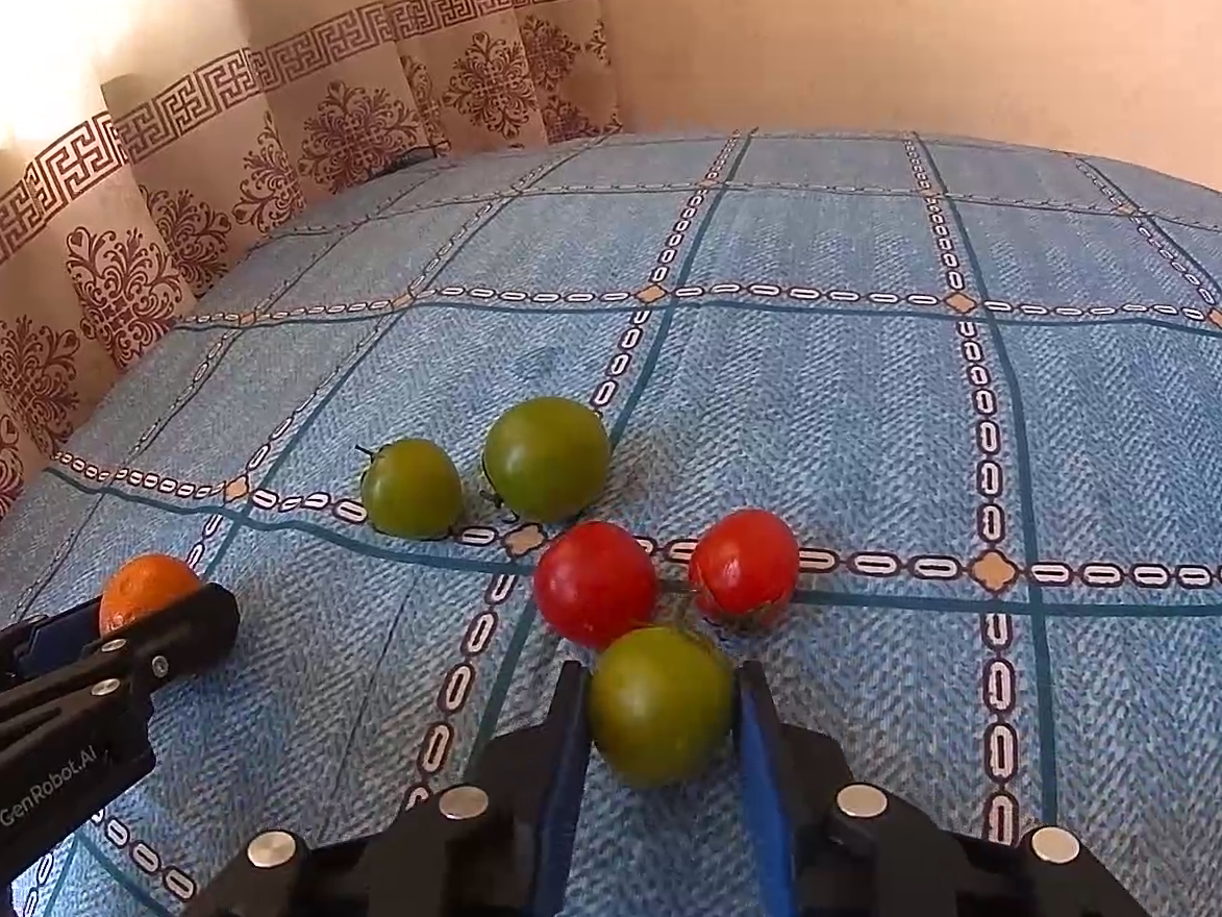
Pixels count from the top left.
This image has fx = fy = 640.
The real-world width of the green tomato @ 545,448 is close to 1.3 inches.
